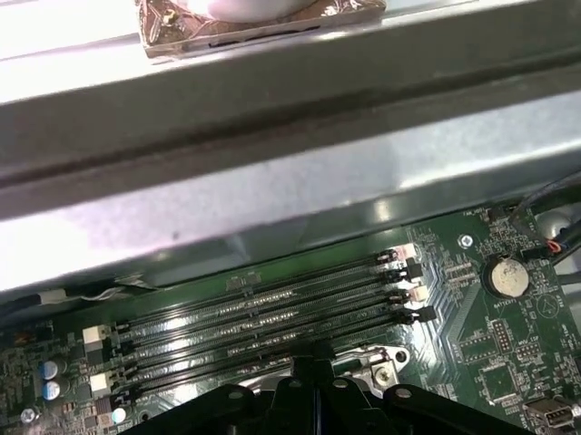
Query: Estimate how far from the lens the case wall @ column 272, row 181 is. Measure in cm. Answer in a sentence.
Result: Along the camera's viewing axis, the case wall @ column 272, row 181 is 3.8 centimetres out.
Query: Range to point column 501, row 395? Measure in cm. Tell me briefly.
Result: The camera depth at point column 501, row 395 is 18.2 centimetres.
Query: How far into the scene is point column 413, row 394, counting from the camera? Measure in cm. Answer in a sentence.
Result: Point column 413, row 394 appears at a camera distance of 10.5 centimetres.
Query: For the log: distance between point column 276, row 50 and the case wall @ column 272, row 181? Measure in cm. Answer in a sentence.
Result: The vector from point column 276, row 50 to the case wall @ column 272, row 181 has a length of 1.5 centimetres.
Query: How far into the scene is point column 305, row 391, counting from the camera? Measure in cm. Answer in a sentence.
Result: In camera coordinates, point column 305, row 391 has a depth of 10.8 centimetres.
